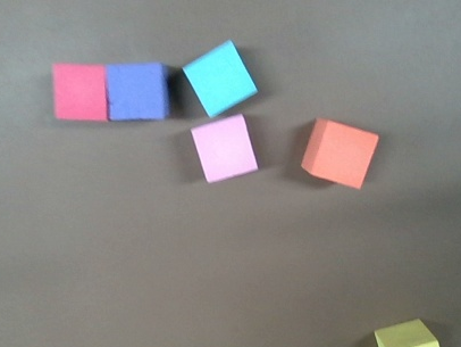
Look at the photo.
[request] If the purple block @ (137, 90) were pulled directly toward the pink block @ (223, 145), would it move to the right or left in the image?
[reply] right
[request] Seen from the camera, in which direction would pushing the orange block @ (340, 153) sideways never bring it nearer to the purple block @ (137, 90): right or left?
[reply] right
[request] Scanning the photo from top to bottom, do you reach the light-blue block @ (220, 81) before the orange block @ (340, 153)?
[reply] yes
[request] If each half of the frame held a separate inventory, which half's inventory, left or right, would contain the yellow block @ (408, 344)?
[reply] right
